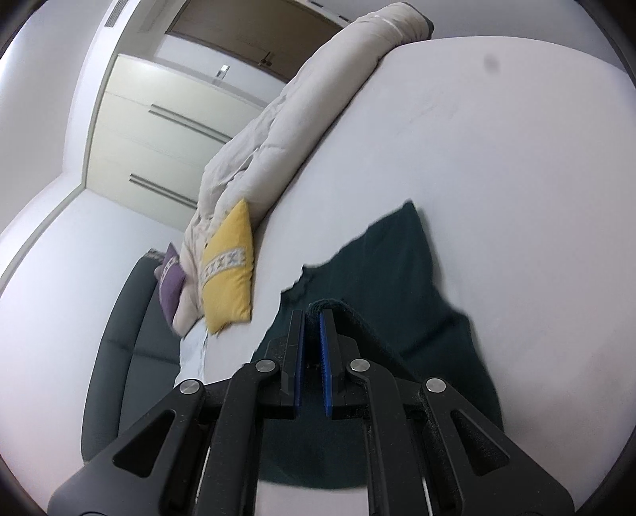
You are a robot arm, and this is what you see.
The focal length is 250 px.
> From this vantage point, how far off is the spot at pixel (213, 100)?
[1] 1062 mm
[2] 1933 mm
[3] 3519 mm
[4] 583 mm
2
> distance camera the spot at pixel (156, 199)
[1] 5569 mm
[2] 3860 mm
[3] 2676 mm
3
> please estimate depth for the spot at pixel (291, 148)
[1] 3374 mm
[2] 771 mm
[3] 369 mm
[4] 1613 mm
2
> Is the spot at pixel (353, 172) in front of the spot at pixel (177, 85), as seen from the camera?
[1] No
[2] Yes
2
> What distance separates the spot at pixel (340, 87) from the camera?
[1] 1043 mm
[2] 619 mm
2
> Estimate how far from the lens the spot at pixel (495, 181) is.
[1] 378 mm
[2] 226 mm
[3] 1061 mm
[4] 633 mm
2
